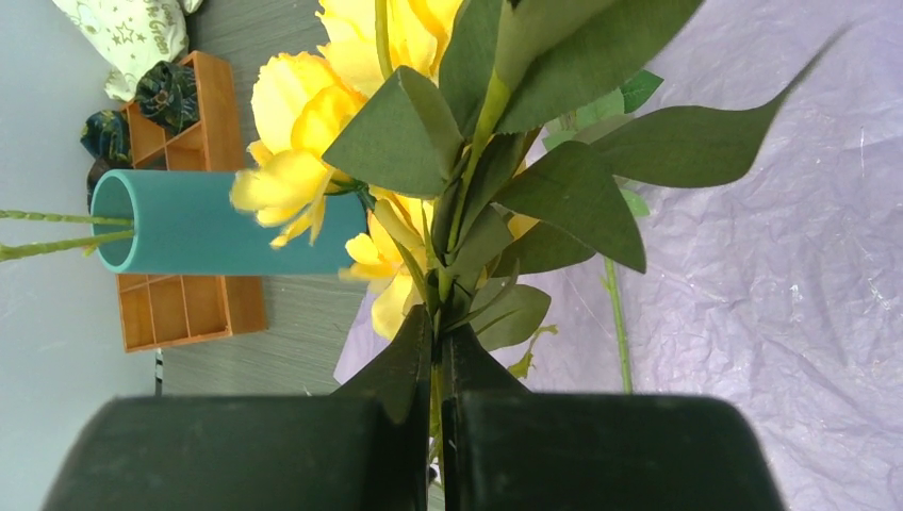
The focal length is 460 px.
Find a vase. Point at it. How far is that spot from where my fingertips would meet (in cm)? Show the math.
Where the fingertips would meet: at (436, 317), depth: about 14.9 cm
Vase: at (196, 238), depth: about 32.9 cm
Ahead = object depth - fingertip depth = 32.9 - 14.9 = 18.0 cm
Right of the fingertips: about -17.6 cm
Down from the fingertips: about -3.4 cm
Straight-line distance = sqrt(ahead^2 + right^2 + down^2) = sqrt(18.0^2 + (-17.6)^2 + (-3.4)^2) = 25.4 cm
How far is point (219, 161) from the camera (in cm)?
54.9
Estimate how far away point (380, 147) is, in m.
0.10
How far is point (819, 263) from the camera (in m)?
0.27
